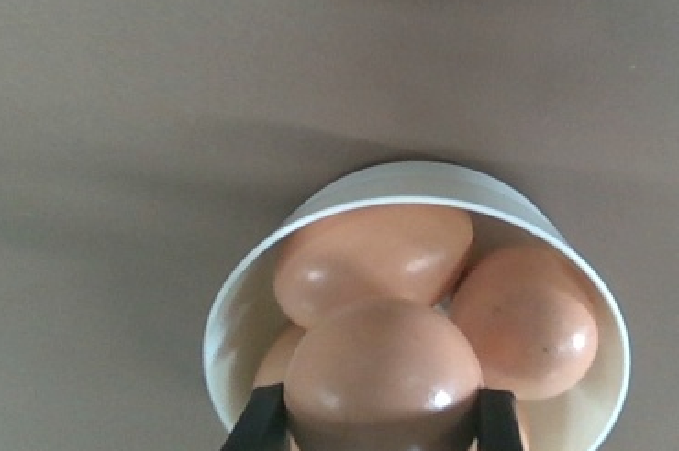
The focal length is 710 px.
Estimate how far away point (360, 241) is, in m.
0.184
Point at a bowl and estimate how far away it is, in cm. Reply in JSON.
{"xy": [569, 426], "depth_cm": 21.2}
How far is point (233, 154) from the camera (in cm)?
21.4
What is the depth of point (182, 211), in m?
0.224
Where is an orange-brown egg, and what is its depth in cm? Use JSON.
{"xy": [522, 307], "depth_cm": 18.8}
